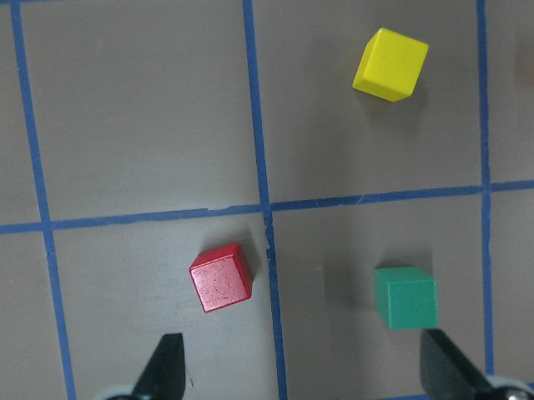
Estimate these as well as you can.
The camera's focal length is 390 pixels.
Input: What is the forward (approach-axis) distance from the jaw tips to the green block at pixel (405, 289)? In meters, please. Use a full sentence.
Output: Projected onto the approach axis, the distance from the fingertips to the green block at pixel (405, 289) comes to 0.218 m.
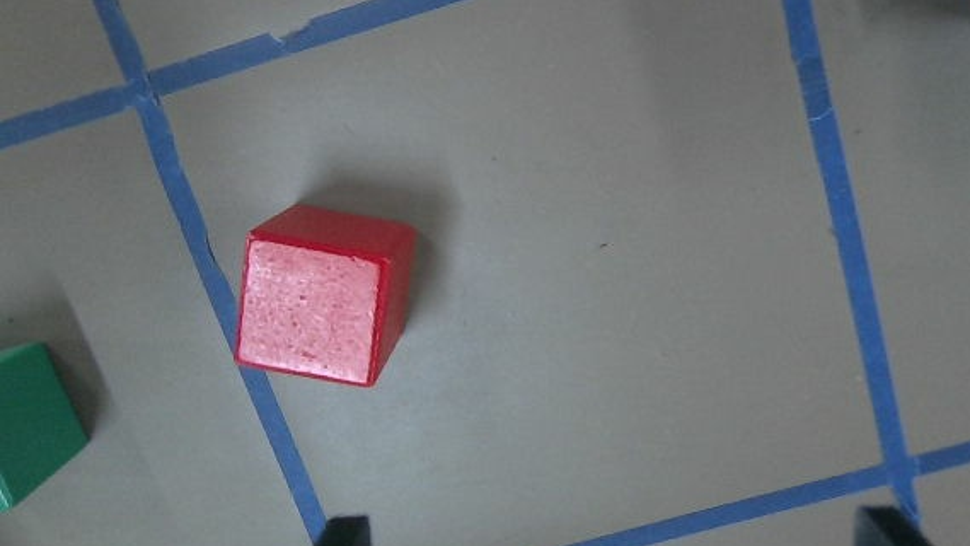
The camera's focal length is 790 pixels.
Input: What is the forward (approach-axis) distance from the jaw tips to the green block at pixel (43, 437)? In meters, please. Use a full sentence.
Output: Projected onto the approach axis, the distance from the fingertips to the green block at pixel (43, 437) comes to 0.146 m.
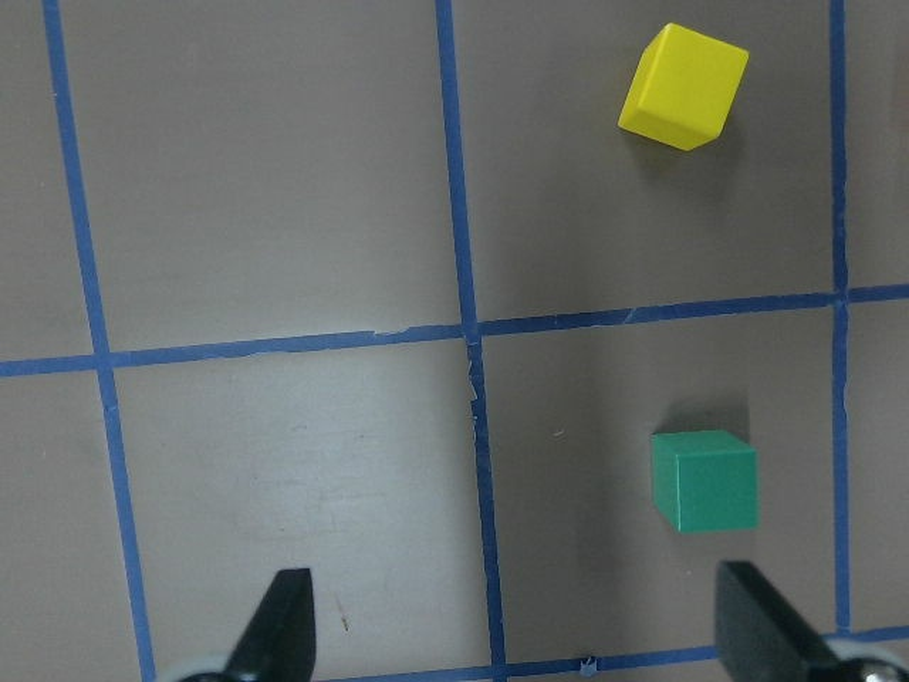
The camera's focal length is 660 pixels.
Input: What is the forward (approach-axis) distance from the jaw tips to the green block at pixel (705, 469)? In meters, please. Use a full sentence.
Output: Projected onto the approach axis, the distance from the fingertips to the green block at pixel (705, 469) comes to 0.227 m.
